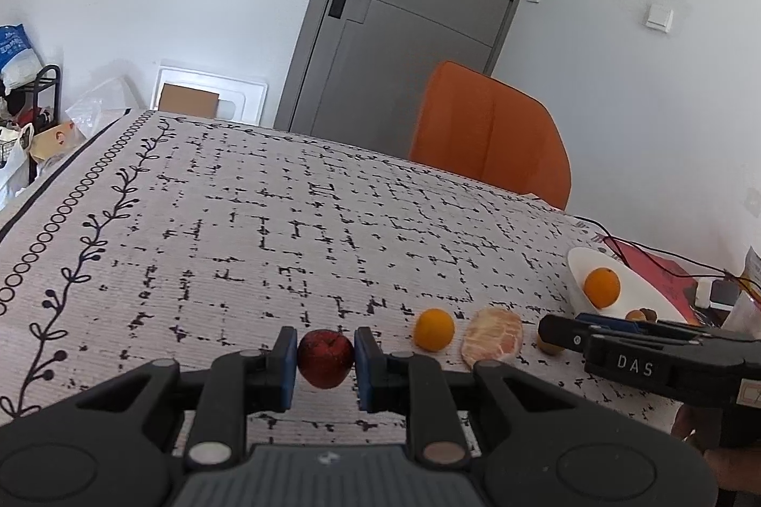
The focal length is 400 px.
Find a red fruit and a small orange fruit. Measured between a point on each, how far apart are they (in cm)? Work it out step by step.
Red fruit: pixel (324, 357), depth ~ 12.8 cm
Small orange fruit: pixel (601, 286), depth ~ 32.1 cm
Offset in the image plane ~ 26.7 cm
Depth offset = 32.1 - 12.8 = 19.3 cm
Distance = sqrt(offset in the image plane**2 + depth offset**2) = sqrt(26.7**2 + 19.3**2) = 32.9 cm
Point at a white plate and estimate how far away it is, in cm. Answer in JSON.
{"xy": [637, 294], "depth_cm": 34.9}
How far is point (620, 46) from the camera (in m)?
0.923
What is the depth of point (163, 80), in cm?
144.6
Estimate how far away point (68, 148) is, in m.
1.340
